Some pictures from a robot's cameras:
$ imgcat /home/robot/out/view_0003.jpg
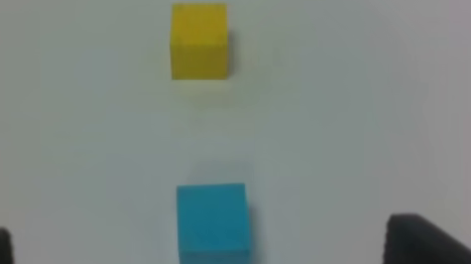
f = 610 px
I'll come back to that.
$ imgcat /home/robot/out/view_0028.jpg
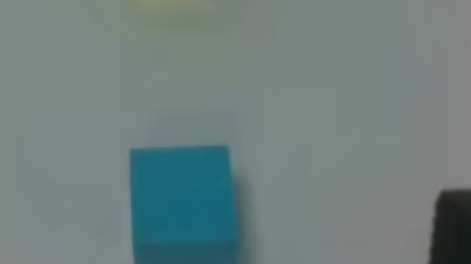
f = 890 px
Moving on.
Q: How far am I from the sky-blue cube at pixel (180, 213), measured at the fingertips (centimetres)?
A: 22.6 cm
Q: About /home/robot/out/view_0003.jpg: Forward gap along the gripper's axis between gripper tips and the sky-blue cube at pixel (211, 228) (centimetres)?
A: 18.7 cm
